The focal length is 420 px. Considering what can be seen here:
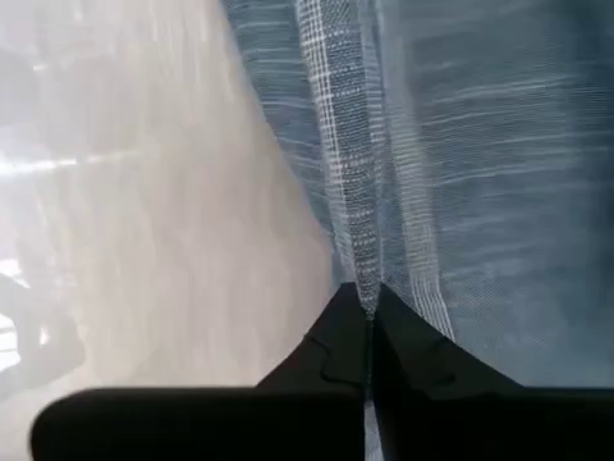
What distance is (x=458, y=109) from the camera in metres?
0.143

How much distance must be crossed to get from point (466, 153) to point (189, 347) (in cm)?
14.1

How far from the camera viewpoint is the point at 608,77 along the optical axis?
13.7 centimetres

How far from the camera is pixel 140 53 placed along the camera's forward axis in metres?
0.154

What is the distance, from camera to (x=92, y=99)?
6.32 inches

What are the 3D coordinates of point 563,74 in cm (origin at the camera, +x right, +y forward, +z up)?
(8.9, 13.9, 5.4)

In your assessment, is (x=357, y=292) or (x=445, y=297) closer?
(x=357, y=292)

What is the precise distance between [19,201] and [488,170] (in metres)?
0.189

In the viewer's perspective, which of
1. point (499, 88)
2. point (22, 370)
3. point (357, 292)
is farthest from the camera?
point (22, 370)

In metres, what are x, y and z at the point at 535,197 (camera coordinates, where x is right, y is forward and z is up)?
(0.085, 0.150, 0.012)

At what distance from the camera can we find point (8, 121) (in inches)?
6.56

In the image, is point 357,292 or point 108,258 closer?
point 357,292

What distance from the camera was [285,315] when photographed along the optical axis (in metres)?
0.175

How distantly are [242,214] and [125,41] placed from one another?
77 millimetres

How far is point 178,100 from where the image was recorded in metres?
0.157

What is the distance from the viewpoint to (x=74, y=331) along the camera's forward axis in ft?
0.619

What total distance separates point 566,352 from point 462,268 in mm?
57
